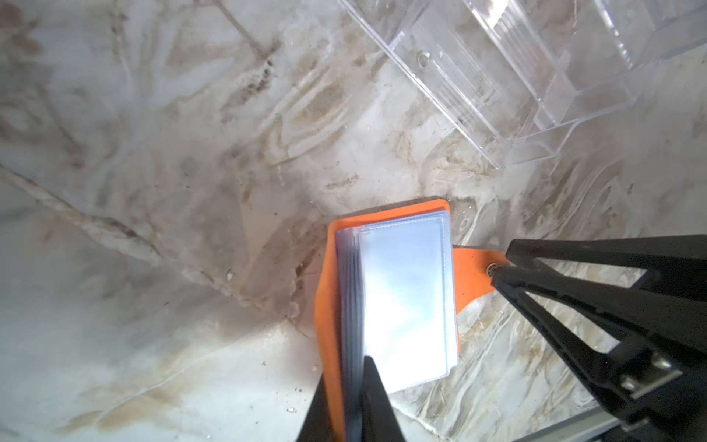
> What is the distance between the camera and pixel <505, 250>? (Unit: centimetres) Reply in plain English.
By my estimate, pixel <505, 250> is 17.5 centimeters from the camera.
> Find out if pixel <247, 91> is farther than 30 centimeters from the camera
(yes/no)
no
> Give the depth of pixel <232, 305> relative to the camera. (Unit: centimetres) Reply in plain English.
From where the picture was taken, pixel <232, 305> is about 12.1 centimeters away.
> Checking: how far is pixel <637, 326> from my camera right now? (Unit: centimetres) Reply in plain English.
The z-distance from the camera to pixel <637, 326> is 10.4 centimeters.
